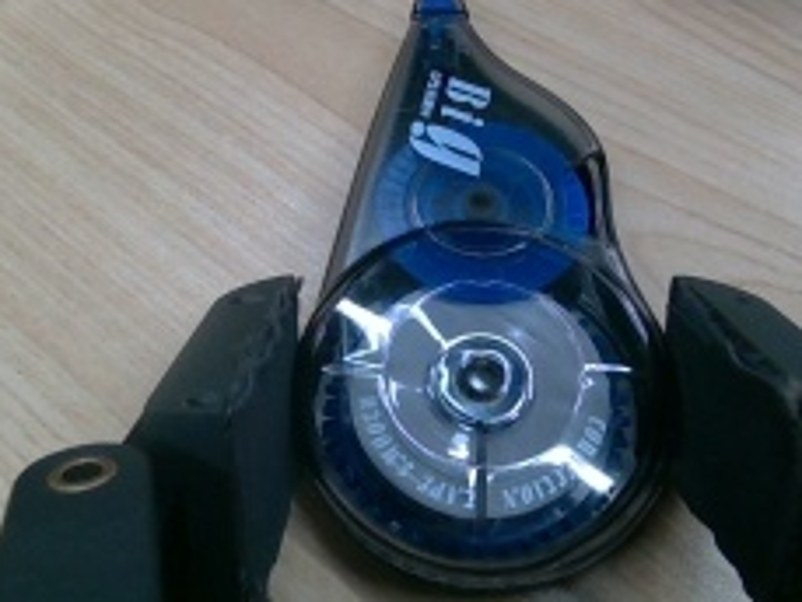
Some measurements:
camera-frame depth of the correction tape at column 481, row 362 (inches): 3.4
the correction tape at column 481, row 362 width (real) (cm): 4.1
